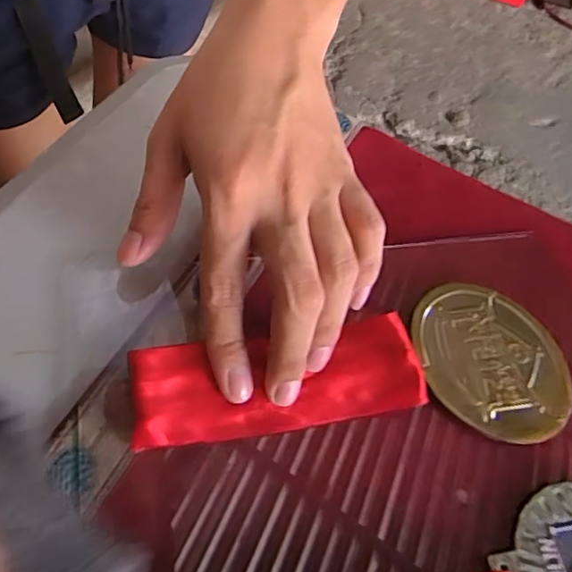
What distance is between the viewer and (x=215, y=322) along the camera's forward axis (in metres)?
0.228

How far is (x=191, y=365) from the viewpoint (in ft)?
0.788

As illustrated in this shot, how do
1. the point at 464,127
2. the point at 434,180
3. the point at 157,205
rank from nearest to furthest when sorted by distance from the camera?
1. the point at 157,205
2. the point at 434,180
3. the point at 464,127

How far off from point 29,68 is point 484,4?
5.838ft

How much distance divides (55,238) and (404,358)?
177 mm

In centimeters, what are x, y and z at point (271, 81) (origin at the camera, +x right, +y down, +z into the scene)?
(-0.7, -9.1, 22.1)

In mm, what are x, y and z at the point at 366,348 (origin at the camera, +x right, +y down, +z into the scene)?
(33, 24, 259)

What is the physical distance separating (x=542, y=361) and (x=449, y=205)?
98 millimetres

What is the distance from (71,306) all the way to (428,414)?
171 millimetres

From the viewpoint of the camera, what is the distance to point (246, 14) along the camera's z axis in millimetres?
221

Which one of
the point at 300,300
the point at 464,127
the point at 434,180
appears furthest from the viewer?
the point at 464,127

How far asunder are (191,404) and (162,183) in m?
0.097

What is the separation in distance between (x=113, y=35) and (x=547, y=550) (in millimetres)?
497

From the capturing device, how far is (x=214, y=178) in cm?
21.0

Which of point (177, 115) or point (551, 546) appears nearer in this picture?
point (177, 115)

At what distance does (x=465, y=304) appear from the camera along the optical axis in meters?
0.293

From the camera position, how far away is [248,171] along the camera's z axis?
0.684ft

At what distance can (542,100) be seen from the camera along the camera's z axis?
158.9cm

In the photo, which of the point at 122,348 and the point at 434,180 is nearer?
the point at 122,348

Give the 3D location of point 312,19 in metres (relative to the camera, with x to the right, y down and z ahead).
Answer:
(0.012, -0.124, 0.231)

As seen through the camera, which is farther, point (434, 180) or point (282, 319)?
point (434, 180)

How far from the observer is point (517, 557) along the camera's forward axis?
246 millimetres

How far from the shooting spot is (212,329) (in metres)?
0.230
